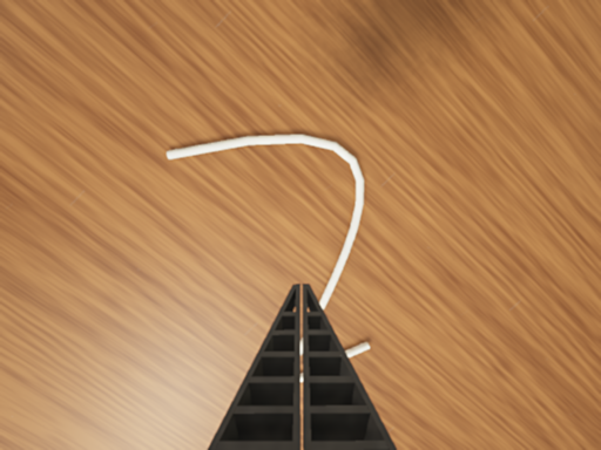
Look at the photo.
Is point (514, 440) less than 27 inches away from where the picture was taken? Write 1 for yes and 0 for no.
1
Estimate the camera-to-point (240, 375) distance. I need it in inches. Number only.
10.6
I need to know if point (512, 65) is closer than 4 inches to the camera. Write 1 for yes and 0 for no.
0
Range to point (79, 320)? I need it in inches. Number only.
9.8
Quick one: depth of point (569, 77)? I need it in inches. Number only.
9.7
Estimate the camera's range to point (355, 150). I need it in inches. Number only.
9.5
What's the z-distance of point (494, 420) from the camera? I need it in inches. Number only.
11.9
